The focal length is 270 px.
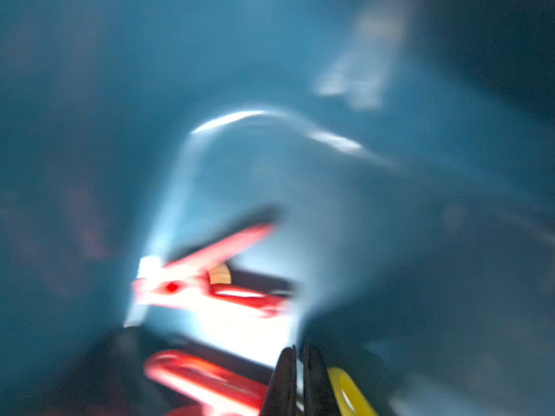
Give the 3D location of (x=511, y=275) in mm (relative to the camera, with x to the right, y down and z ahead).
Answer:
(72, 19, 77)

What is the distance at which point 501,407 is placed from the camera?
3.22 inches

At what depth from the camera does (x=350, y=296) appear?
0.093 m

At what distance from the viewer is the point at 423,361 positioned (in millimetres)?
87

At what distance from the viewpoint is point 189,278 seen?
0.101 m

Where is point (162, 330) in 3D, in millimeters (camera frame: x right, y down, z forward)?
(-47, 47, 115)

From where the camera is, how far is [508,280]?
0.254 feet

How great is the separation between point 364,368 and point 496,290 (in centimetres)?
5.0

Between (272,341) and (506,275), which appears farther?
(272,341)

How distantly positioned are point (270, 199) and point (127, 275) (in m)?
0.064

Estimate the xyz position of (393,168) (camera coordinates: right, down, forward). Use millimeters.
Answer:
(37, -12, 84)

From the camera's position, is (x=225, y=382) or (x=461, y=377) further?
(x=225, y=382)

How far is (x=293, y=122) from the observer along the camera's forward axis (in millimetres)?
90

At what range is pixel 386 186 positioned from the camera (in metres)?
0.085

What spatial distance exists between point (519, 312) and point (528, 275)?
0.037ft

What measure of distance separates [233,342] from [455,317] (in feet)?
0.263

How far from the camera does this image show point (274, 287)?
0.329 feet

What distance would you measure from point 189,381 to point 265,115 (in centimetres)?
9.6

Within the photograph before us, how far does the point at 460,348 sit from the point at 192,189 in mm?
106

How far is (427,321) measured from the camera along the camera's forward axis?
0.281ft

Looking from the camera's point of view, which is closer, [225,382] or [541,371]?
[541,371]
